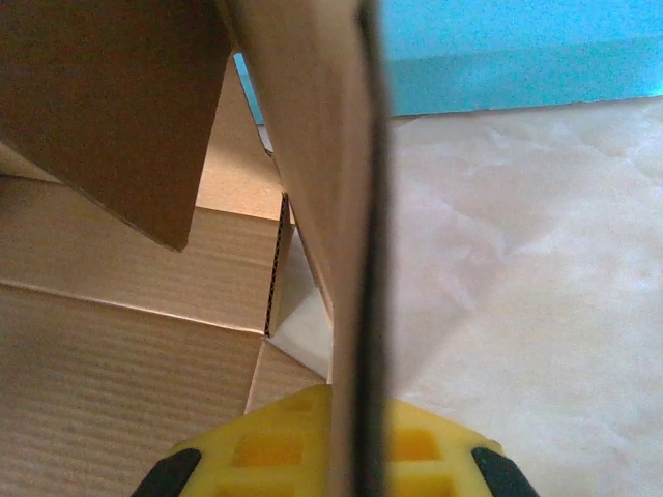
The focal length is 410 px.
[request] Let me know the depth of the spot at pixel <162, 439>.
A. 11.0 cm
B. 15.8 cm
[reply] B
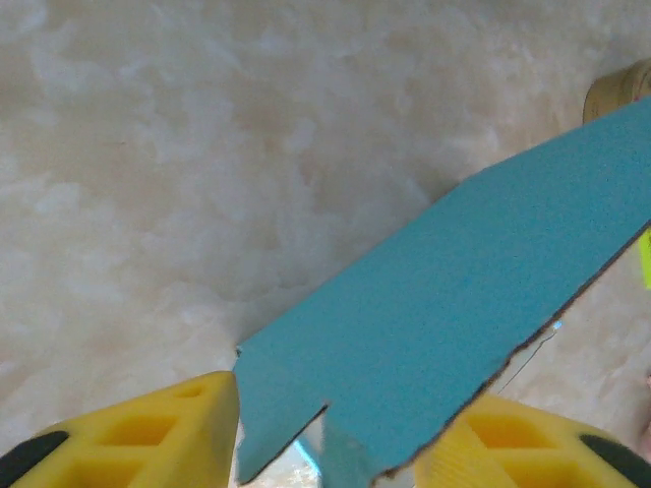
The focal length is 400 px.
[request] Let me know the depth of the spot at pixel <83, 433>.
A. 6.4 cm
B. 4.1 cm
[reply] A
